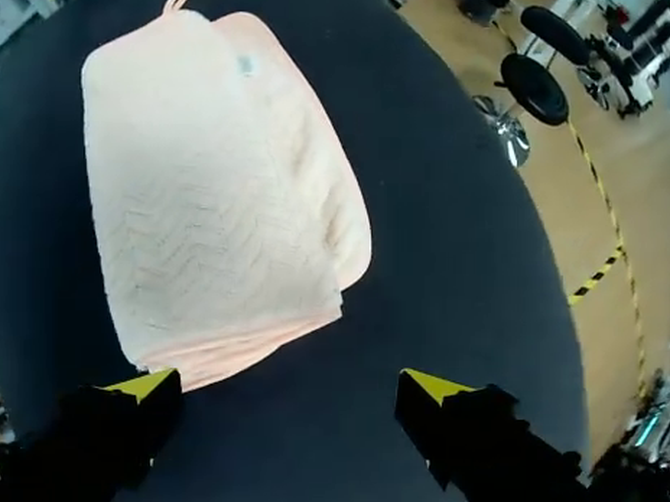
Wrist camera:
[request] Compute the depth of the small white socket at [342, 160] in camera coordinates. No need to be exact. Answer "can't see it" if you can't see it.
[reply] can't see it
[request] Which one is closer to the lens, the point at [347, 436] or the point at [462, 139], in this image?
[reply] The point at [347, 436] is closer.
[request] How far is the point at [140, 56] from where the picture was taken? No need to be exact.
[reply] That's 215 millimetres.
[request] Could you estimate how far the towel at [215, 196] is from the camera? No need to be exact. Answer "can't see it" if you can't see it.
[reply] Approximately 209 millimetres.
